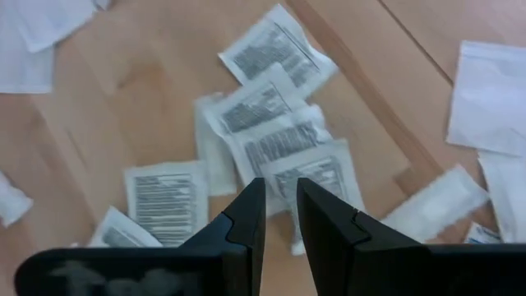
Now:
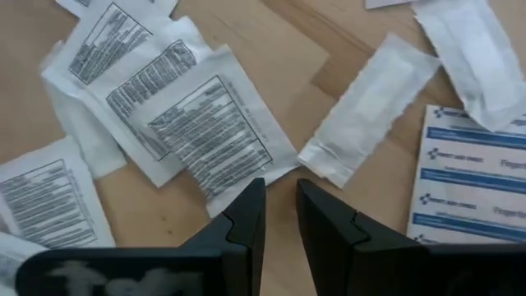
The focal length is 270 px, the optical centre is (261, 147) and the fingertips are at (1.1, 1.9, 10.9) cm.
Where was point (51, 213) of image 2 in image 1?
[167, 212]
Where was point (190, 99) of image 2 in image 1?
[308, 166]
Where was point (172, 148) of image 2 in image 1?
[286, 197]
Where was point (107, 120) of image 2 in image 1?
[239, 160]
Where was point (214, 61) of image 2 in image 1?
[333, 146]
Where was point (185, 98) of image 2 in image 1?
[305, 165]
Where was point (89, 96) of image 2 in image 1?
[232, 141]
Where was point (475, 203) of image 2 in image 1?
out of view
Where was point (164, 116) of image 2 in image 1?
[287, 173]
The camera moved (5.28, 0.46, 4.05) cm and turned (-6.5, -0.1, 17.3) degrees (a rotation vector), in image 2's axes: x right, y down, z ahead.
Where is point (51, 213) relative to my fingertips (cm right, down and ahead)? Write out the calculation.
Same point in image 1: (167, 212)
Lens distortion: small
Without the rotation = (167, 212) rotated by (6.5, 0.1, -17.3) degrees = (188, 205)
Shift in x = 188 - 51 = 137 px
Pixels from centre = 188 - 261 = -73 px
Depth = (focal length * move right - pixels from centre * move ahead) / shift = (270 * 5.28 - (-73) * 4.05) / 137 = (1425.6 - (-295.65)) / 137 = 1721.25 / 137 = 12.6 cm
Right of the camera = (x - centre x) * depth / focal length = (51 - 261) * 12.6 / 270 = -9.8 cm
Down from the camera = (y - centre y) * depth / focal length = (213 - 147) * 12.6 / 270 = 3.1 cm
Offset = (right, down, depth) - fingertips = (-9.8, 3.1, 12.6) - (1.1, 1.9, 10.9) = (-10.9, 1.2, 1.7) cm
Between the fingers? no
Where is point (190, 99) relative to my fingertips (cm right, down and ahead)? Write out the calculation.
Same point in image 1: (308, 166)
Lens distortion: small
Without the rotation = (308, 166) rotated by (6.5, 0.1, -17.3) degrees = (307, 121)
Shift in x = 307 - 190 = 117 px
Pixels from centre = 307 - 261 = 46 px
Depth = (focal length * move right - pixels from centre * move ahead) / shift = (270 * 5.28 - 46 * 4.05) / 117 = (1425.6 - 186.3) / 117 = 1239.3 / 117 = 10.6 cm
Right of the camera = (x - centre x) * depth / focal length = (190 - 261) * 10.6 / 270 = -2.8 cm
Down from the camera = (y - centre y) * depth / focal length = (99 - 147) * 10.6 / 270 = -1.9 cm
Offset = (right, down, depth) - fingertips = (-2.8, -1.9, 10.6) - (1.1, 1.9, 10.9) = (-3.9, -3.8, -0.3) cm
Between the fingers? no
